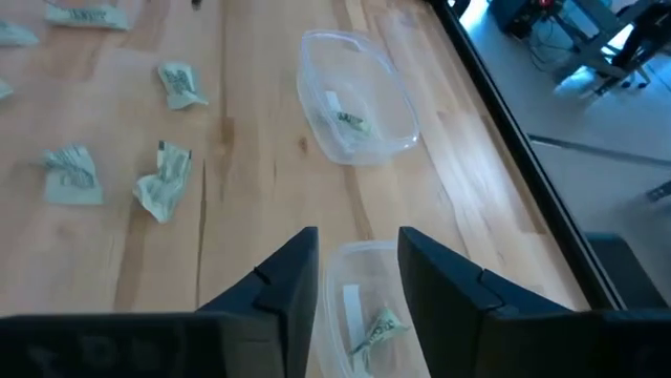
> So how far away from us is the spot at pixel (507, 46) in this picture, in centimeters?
296.3
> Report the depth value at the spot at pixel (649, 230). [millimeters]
2116
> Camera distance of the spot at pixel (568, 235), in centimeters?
35.6
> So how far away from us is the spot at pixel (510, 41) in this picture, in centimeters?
305.5
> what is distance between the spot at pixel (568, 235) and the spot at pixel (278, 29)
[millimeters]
391
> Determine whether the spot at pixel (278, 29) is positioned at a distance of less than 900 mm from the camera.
yes
